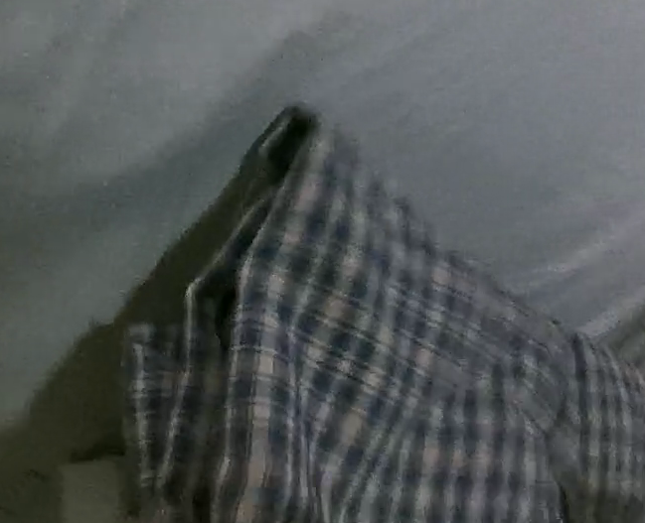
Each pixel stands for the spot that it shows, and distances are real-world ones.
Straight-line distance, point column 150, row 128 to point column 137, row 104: 10 mm.
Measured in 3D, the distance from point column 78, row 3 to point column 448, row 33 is 127 mm.
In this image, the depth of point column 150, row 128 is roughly 222 mm.
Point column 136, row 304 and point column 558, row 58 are 192 mm apart.
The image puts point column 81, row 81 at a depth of 200 mm.
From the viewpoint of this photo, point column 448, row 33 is 248 mm away.
